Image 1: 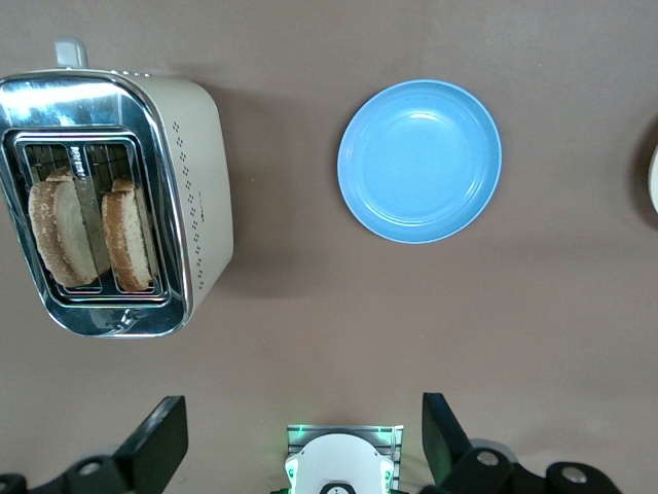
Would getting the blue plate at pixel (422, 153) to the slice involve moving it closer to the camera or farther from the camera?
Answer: Closer
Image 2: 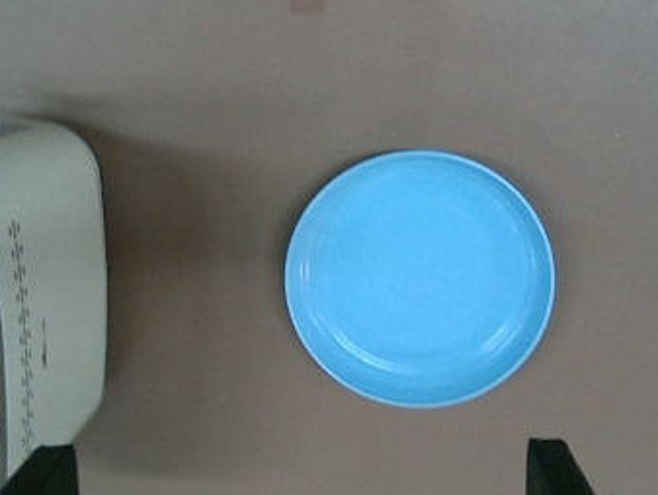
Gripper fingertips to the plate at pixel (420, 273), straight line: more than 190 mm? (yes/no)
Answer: Yes
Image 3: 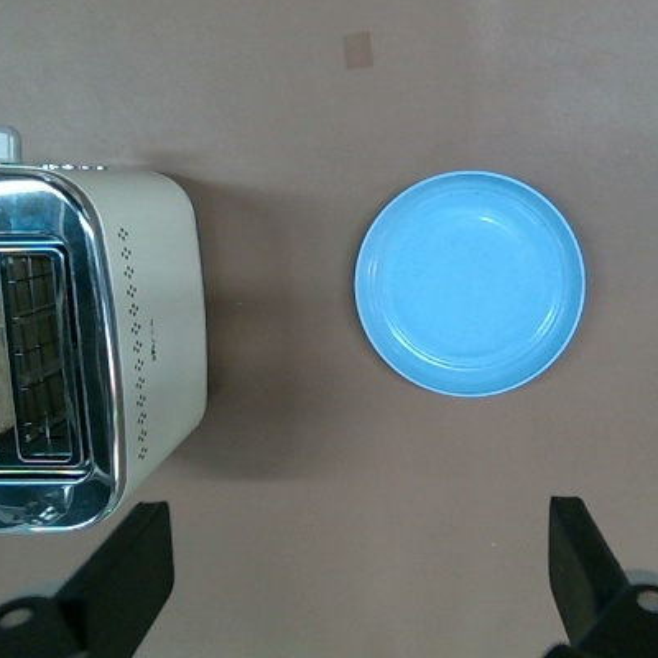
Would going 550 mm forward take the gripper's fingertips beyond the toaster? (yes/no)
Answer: Yes
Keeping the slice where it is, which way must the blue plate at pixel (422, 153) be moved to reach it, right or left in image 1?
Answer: Left
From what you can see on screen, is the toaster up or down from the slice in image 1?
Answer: Up
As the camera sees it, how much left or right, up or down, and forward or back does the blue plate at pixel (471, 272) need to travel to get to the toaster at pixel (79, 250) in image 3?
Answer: 265 mm left / 14 mm up / 164 mm back
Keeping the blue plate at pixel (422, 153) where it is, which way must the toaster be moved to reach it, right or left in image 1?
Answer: Right
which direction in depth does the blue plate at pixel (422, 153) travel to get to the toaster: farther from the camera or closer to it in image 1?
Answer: Closer
